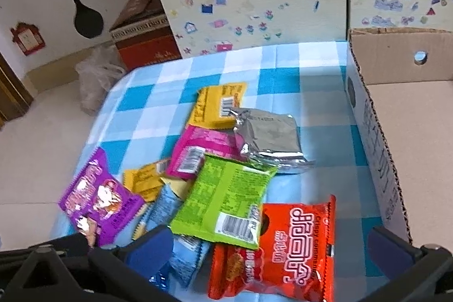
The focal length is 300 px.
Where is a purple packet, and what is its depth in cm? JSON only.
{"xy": [96, 202], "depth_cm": 26.9}
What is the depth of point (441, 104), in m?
0.313
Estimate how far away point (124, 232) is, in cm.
26.8
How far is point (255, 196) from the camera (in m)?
0.238
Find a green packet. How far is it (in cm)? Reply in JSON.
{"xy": [221, 209], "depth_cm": 23.1}
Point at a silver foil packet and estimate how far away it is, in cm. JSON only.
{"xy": [266, 136], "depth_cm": 27.8}
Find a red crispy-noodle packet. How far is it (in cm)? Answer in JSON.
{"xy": [293, 263], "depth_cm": 20.9}
